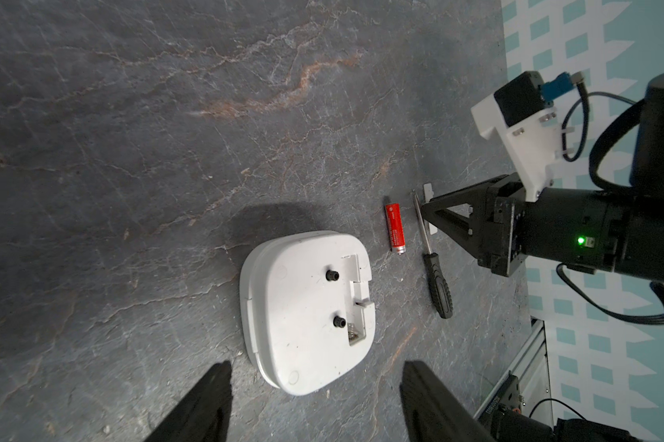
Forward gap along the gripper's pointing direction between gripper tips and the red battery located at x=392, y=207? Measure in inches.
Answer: 7.1 in
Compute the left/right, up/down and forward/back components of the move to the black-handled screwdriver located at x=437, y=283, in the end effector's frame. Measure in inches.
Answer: Right 5.6 in, then down 3.9 in, then forward 7.2 in
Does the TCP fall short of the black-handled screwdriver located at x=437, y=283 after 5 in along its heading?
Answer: Yes
